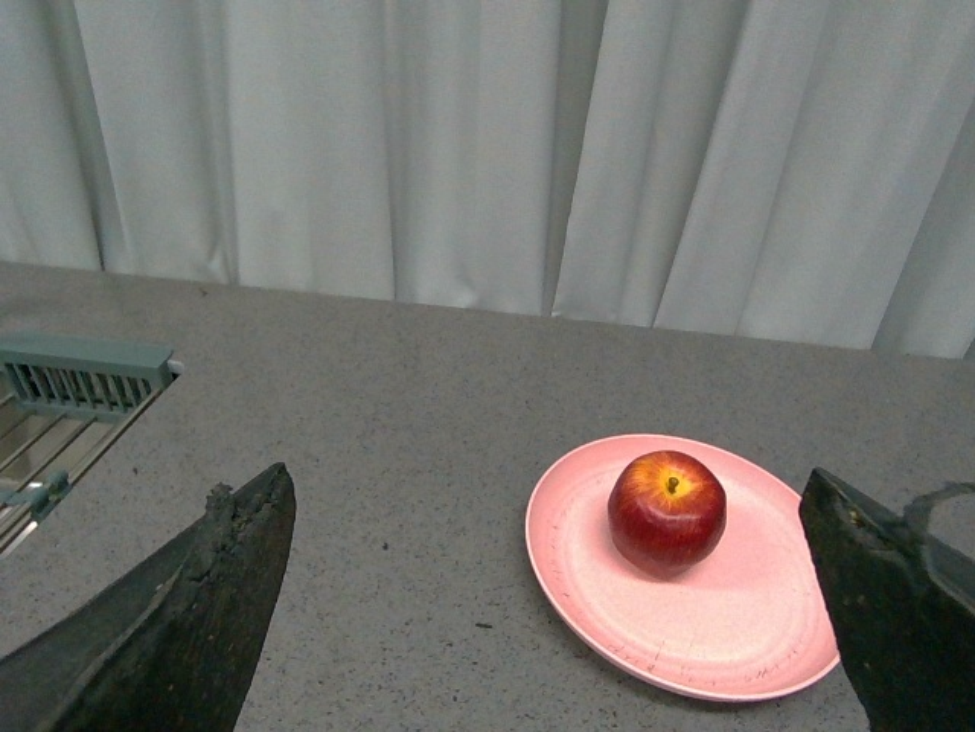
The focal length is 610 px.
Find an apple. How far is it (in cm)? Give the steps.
Location: (669, 511)
Opposite edges: (629, 558), (703, 465)
Apparent size = sqrt((703 - 629)^2 + (558 - 465)^2) = 119 px
True size: about 8.1 cm
Depth = focal length * true size / apparent size = 610 * 8.1 / 119 = 41.5 cm
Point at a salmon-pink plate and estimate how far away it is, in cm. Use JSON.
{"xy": [716, 626], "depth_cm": 39.9}
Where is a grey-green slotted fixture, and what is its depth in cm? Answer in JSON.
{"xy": [84, 374], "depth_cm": 64.5}
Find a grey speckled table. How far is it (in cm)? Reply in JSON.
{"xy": [398, 414], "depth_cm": 58.0}
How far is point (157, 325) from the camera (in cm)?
69.9
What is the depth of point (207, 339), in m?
0.677
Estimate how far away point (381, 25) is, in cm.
61.3
